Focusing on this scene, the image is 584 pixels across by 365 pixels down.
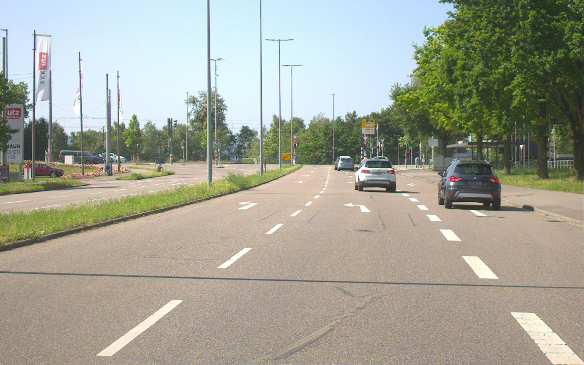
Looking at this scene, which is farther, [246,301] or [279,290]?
[279,290]

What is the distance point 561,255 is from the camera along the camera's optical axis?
16.9 meters

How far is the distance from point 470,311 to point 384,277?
9.49 feet

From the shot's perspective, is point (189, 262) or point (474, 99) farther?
point (474, 99)

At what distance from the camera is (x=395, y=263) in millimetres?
15078

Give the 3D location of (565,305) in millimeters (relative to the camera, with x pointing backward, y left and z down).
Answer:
(-11083, -2934, 1335)

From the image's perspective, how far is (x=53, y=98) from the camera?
3080 inches

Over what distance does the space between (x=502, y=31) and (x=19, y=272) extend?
4196 centimetres

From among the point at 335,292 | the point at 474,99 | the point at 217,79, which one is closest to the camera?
the point at 335,292

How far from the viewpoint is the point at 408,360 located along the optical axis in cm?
801

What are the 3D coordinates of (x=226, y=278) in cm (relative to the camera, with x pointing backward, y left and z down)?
(-1280, 78, 122)

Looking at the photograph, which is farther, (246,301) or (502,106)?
(502,106)

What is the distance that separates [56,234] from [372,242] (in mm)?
5512

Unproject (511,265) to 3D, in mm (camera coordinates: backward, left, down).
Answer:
(-15173, -3223, 1256)

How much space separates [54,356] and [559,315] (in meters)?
5.14

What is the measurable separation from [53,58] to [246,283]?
69329mm

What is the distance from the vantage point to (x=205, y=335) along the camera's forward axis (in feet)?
29.1

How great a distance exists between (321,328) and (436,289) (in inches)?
124

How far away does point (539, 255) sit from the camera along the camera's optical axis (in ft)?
55.4

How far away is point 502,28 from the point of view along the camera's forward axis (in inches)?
2036

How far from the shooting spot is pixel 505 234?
69.4 ft

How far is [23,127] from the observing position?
76.3 metres

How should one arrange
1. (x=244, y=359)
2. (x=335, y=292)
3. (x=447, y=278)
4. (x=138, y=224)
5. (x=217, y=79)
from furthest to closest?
1. (x=217, y=79)
2. (x=138, y=224)
3. (x=447, y=278)
4. (x=335, y=292)
5. (x=244, y=359)
